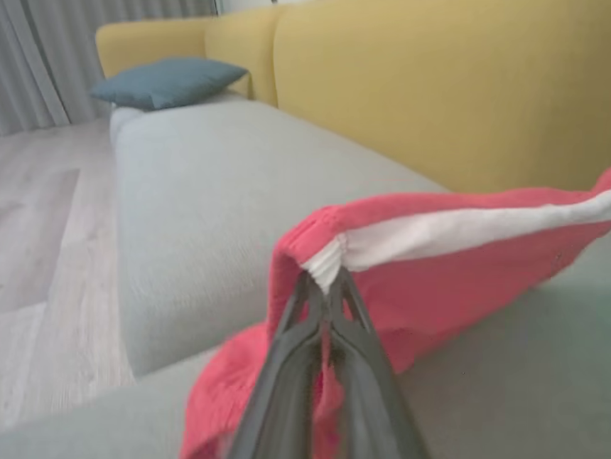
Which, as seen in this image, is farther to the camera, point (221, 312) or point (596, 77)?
point (596, 77)

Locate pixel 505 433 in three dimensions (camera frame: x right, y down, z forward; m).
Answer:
(0.122, 0.124, 0.196)

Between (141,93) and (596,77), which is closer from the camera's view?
(596,77)

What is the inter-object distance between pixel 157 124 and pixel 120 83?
19.78 inches

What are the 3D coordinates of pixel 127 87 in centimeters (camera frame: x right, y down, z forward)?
(-67.6, -53.8, 136.7)

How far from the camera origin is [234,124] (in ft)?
3.274

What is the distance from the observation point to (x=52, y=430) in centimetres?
25.3

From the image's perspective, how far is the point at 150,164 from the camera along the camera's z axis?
775mm

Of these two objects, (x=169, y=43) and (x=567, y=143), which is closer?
(x=567, y=143)

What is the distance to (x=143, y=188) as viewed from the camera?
2.188 ft

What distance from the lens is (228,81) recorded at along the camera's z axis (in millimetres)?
1496

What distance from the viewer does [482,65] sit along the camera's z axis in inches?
21.56

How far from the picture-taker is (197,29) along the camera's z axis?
231.9cm

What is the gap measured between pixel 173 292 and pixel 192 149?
469mm

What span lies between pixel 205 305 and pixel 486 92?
0.532 m

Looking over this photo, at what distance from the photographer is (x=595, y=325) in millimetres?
262

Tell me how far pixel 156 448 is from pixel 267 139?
70.6 cm

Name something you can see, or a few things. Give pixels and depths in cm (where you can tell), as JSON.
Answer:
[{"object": "blue cushion", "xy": [167, 83], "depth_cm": 135.6}, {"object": "red garment", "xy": [457, 260]}]
